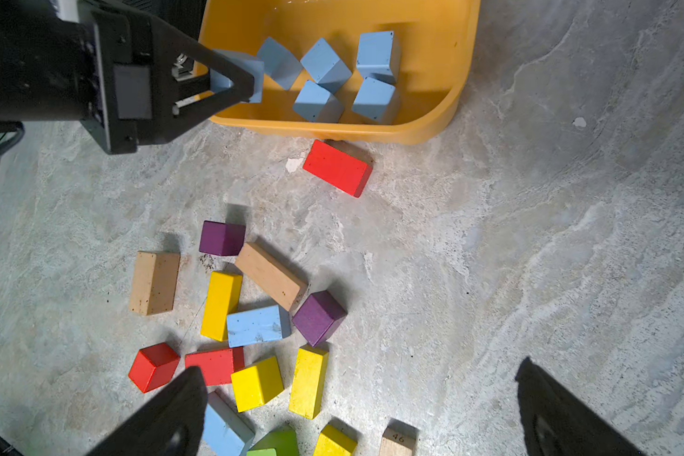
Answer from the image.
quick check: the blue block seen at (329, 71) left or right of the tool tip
left
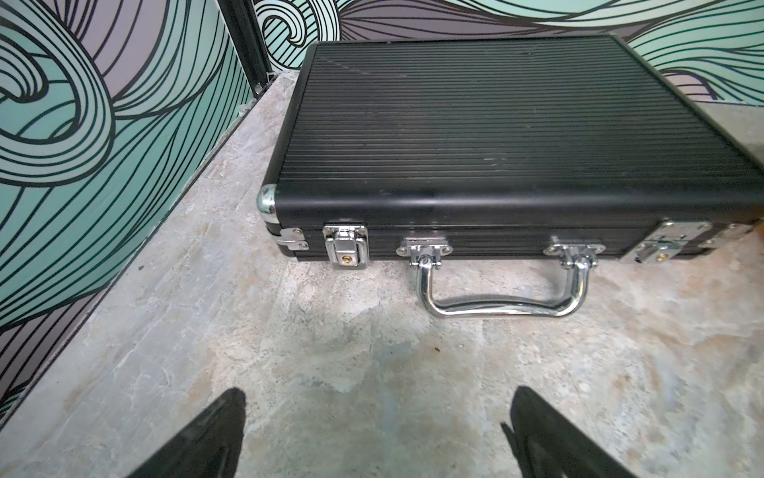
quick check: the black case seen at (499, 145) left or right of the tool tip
right
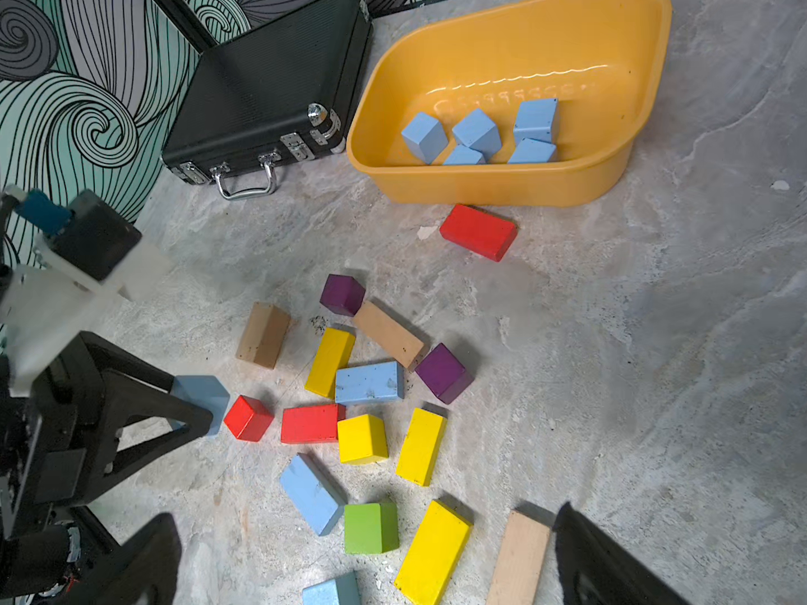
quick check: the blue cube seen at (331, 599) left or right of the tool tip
left
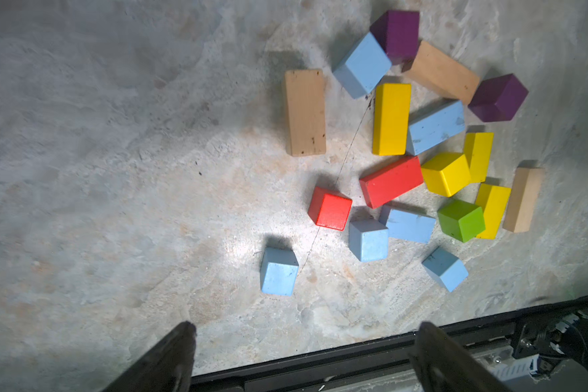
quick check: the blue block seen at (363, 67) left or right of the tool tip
right
